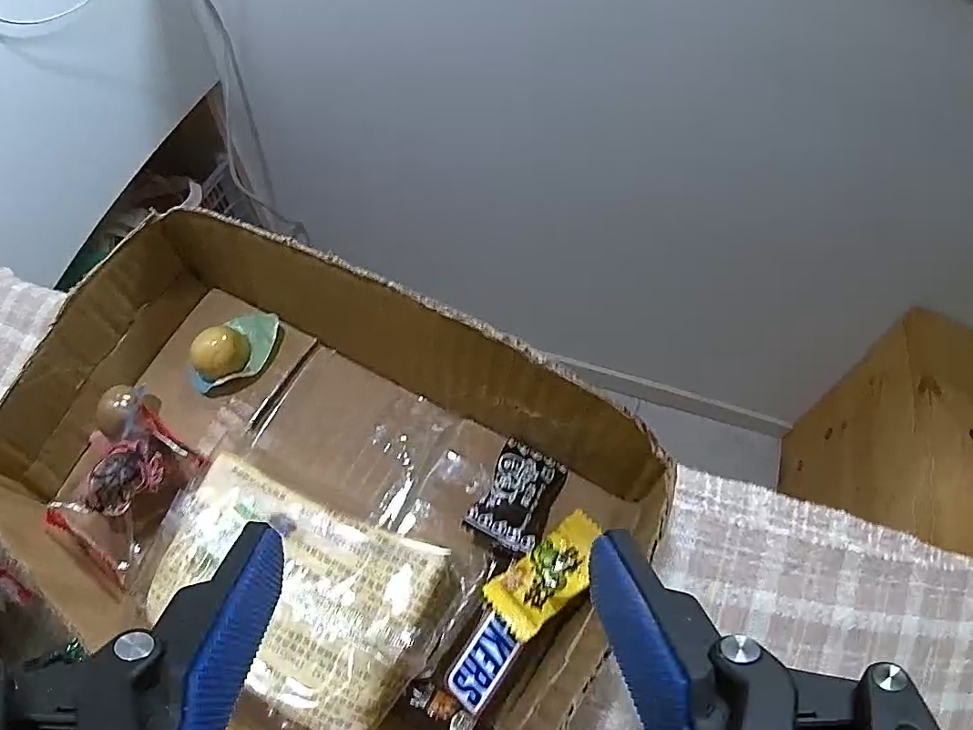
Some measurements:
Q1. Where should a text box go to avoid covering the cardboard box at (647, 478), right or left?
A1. Left

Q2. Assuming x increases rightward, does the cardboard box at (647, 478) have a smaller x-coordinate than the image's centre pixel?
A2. No

